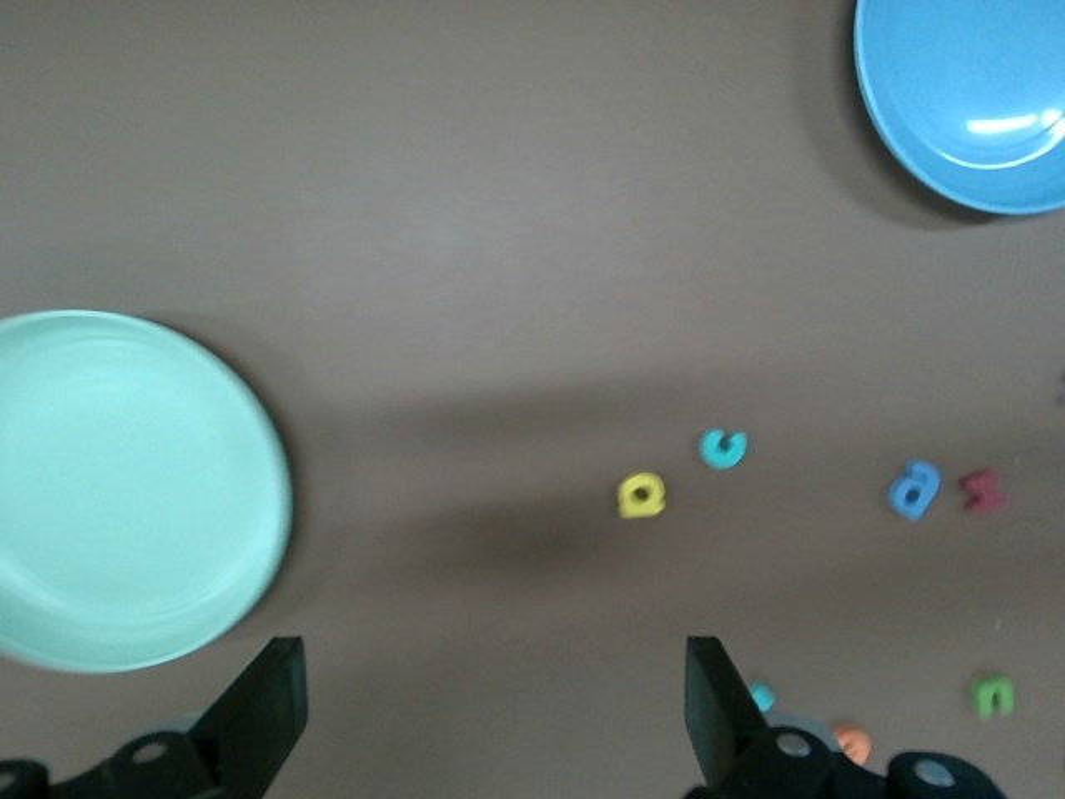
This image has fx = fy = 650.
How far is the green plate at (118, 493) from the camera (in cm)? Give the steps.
Actual size ≈ 19.5 cm
Edge pixels: (146, 322), (146, 666)
Size in pixels = 666 - 322 = 344 px
Distance from the camera = focal length · actual size / size in pixels = 650 · 19.5 / 344 = 36.8 cm
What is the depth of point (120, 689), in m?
0.401
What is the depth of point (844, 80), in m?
0.380
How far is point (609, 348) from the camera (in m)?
0.394
